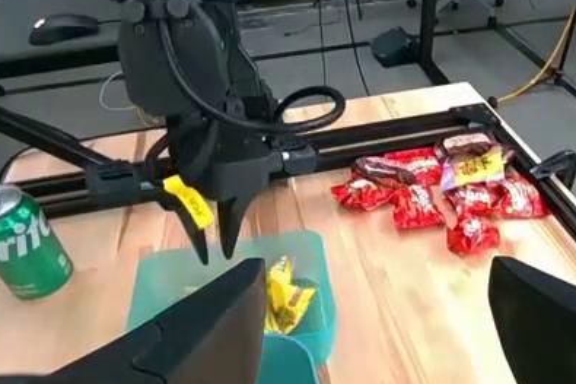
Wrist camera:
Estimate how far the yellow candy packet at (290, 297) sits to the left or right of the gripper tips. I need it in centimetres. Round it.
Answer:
left by 6 cm
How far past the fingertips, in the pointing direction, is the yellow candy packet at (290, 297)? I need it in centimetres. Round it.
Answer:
about 30 cm
